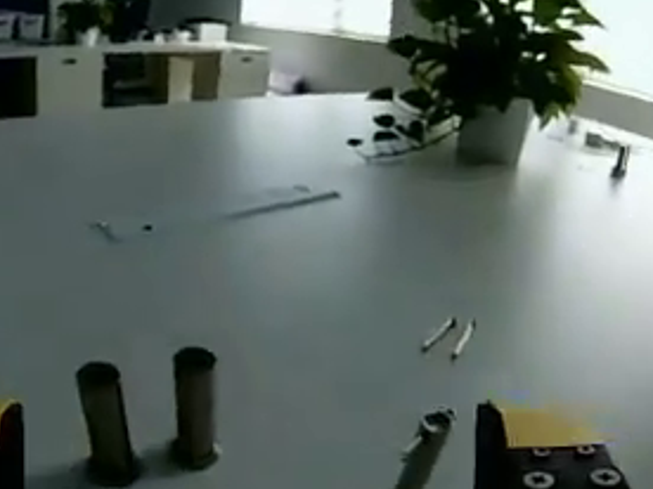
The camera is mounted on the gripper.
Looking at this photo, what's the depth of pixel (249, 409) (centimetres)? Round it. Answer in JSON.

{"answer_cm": 28}

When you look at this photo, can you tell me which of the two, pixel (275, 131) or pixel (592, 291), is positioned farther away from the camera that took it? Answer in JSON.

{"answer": "pixel (275, 131)"}

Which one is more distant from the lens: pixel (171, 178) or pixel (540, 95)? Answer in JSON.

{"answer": "pixel (540, 95)"}

